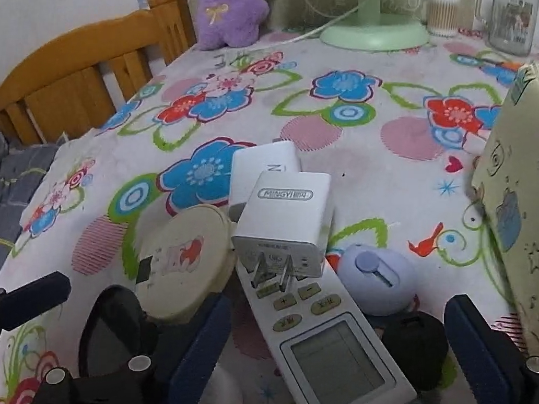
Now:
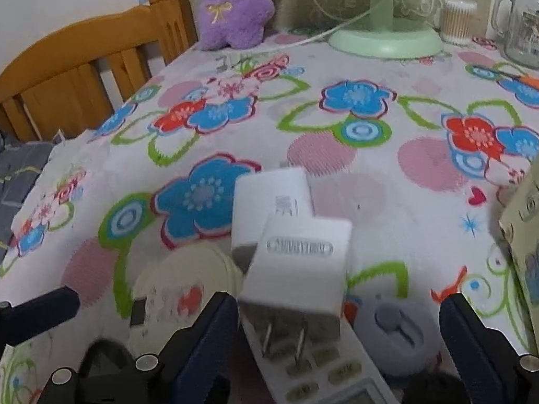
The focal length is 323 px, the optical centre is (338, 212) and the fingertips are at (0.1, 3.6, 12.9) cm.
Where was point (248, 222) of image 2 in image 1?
[243, 186]
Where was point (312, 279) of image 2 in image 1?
[294, 219]
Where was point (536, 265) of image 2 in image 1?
[504, 214]
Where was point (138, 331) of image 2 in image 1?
[144, 285]
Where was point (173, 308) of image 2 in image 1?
[175, 260]
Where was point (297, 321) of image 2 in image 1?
[282, 257]
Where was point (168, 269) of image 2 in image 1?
[172, 230]
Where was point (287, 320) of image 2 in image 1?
[273, 256]
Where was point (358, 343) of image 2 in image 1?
[339, 282]
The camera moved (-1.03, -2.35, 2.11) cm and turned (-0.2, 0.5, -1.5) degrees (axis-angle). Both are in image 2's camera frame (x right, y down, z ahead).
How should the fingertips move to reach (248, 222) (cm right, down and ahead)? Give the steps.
Match in image 1: (243, 186)
Lens distortion: small
Without the rotation = (243, 186) rotated by (0.2, -0.5, 1.5) degrees = (241, 182)
Disparity in y = 182 − 222 = -40 px
Pixels from centre = 182 − 212 = -30 px
Depth = (focal length × move down − pixels from centre × move ahead) ÷ disparity = (323 × (-2.35) − (-30) × 2.11) ÷ (-40) = (-759.05 − (-63.3)) ÷ (-40) = -695.75 ÷ (-40) = 17.4 cm
Right of the camera ≈ -5.0 cm
Down from the camera ≈ 0.5 cm
Offset = (right, down, depth) − fingertips = (-5.0, 0.5, 17.4) − (0.1, 3.6, 12.9) = (-5.1, -3.1, 4.5) cm
If I closed now, would that point be between the fingertips? no
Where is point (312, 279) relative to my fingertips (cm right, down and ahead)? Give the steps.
Match in image 1: (294, 219)
Lens distortion: small
Without the rotation = (294, 219) rotated by (0.2, -0.5, 1.5) degrees = (291, 217)
Disparity in y = 217 − 279 = -62 px
Pixels from centre = 217 − 212 = 5 px
Depth = (focal length × move down − pixels from centre × move ahead) ÷ disparity = (323 × (-2.35) − 5 × 2.11) ÷ (-62) = (-759.05 − 10.55) ÷ (-62) = -769.6 ÷ (-62) = 12.4 cm
Right of the camera = (x − centre x) × depth ÷ focal length = (312 − 338) × 12.4 ÷ 323 = -1.0 cm
Down from the camera = (y − centre y) × depth ÷ focal length = (279 − 212) × 12.4 ÷ 323 = 2.6 cm
Offset = (right, down, depth) − fingertips = (-1.0, 2.6, 12.4) − (0.1, 3.6, 12.9) = (-1.1, -1.0, -0.5) cm
If I closed now, would that point be between the fingertips? maybe
